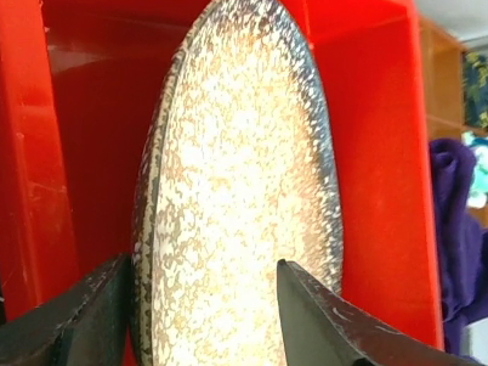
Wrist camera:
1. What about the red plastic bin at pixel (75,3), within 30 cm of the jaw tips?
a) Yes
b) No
a) Yes
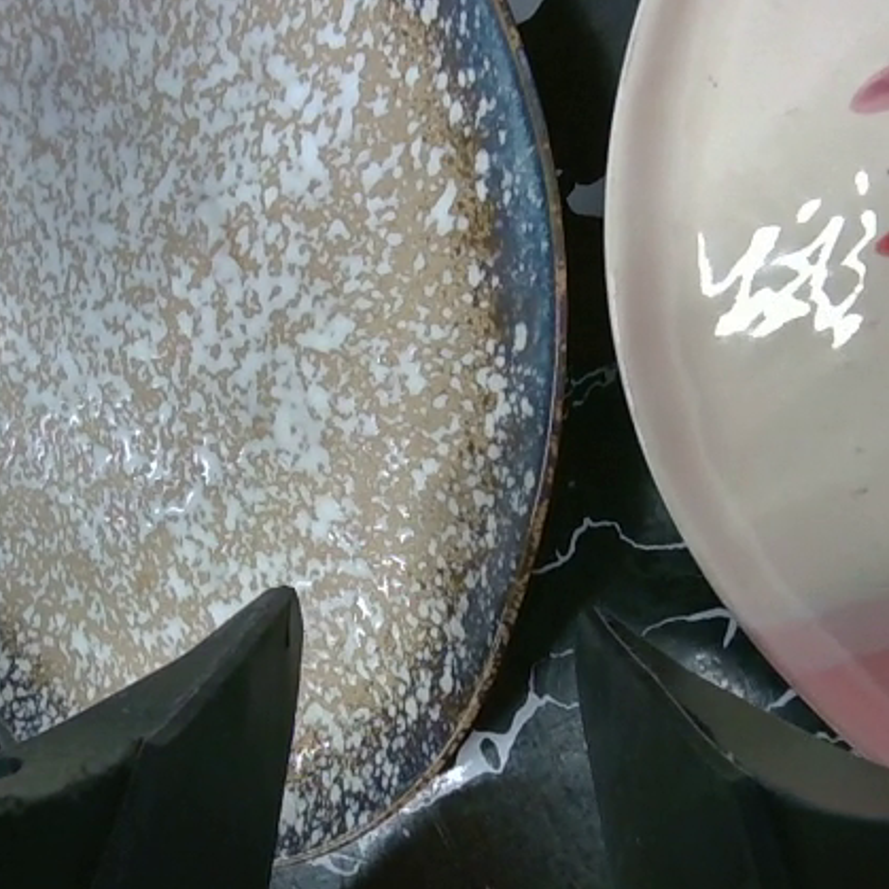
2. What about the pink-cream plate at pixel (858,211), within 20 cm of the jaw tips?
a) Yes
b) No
a) Yes
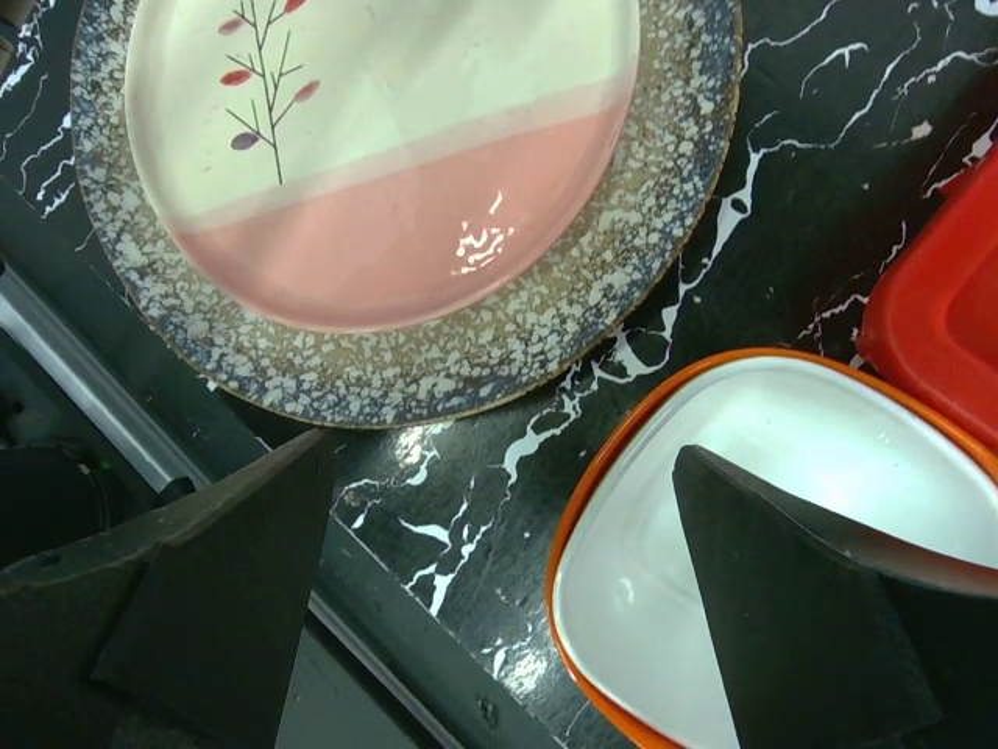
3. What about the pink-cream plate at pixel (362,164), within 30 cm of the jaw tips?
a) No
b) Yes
b) Yes
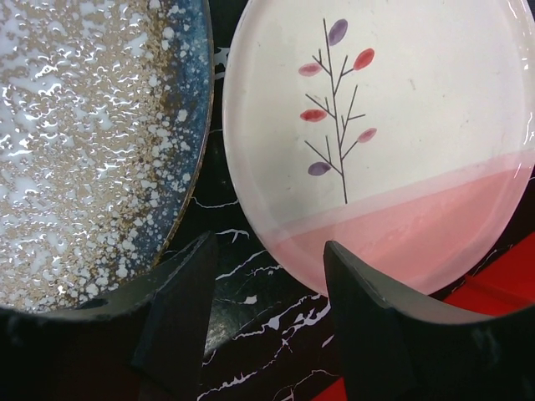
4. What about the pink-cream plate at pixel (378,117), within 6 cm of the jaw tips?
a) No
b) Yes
a) No
